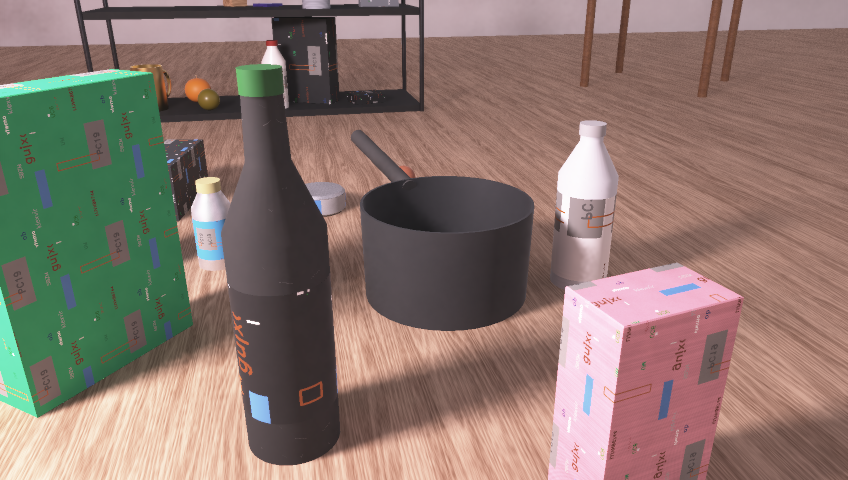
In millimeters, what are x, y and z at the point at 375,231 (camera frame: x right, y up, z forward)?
(-52, 9, 691)

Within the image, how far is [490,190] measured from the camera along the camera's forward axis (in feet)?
2.69

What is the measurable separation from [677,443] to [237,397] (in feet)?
1.23

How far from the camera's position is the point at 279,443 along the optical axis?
0.50m

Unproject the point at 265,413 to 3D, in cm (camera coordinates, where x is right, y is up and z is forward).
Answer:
(-12.1, -13.2, 49.1)

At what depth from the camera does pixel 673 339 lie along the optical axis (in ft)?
1.30

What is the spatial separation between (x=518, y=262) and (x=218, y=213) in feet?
1.26

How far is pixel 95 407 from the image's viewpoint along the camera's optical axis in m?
0.58

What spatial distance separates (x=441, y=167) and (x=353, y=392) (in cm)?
75.1

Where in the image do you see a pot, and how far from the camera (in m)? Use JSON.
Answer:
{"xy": [443, 262], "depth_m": 0.664}

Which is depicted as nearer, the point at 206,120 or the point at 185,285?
the point at 185,285

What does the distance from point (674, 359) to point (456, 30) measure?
3733 mm

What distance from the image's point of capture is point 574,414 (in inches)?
17.20

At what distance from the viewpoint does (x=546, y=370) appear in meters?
0.63

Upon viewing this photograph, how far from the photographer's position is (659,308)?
39.4 cm

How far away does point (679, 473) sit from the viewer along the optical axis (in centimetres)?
44.9

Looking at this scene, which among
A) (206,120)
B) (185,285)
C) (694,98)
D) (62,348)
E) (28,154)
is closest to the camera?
(28,154)

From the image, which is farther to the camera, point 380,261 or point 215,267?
point 215,267
